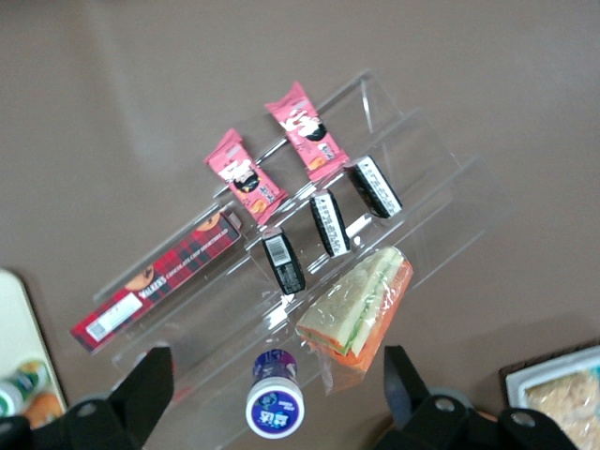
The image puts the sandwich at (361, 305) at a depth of 34.0 centimetres.
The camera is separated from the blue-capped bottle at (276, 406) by 33.7 centimetres.
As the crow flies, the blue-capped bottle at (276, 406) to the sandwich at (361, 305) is 12.4 centimetres.
